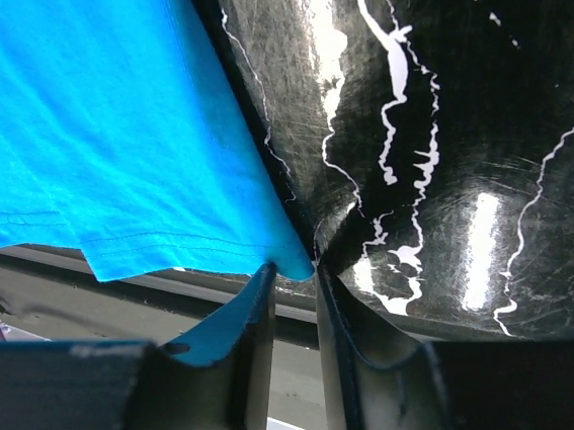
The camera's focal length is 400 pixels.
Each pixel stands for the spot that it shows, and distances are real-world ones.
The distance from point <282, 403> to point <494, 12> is 9.9 inches.
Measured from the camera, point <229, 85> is 4.1 inches away.
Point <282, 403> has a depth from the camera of 10.2 inches.
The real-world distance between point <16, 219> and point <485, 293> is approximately 8.8 inches.
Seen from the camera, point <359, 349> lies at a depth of 2.9 inches.
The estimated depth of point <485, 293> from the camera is 4.8 inches.
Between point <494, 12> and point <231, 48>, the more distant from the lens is point <231, 48>.
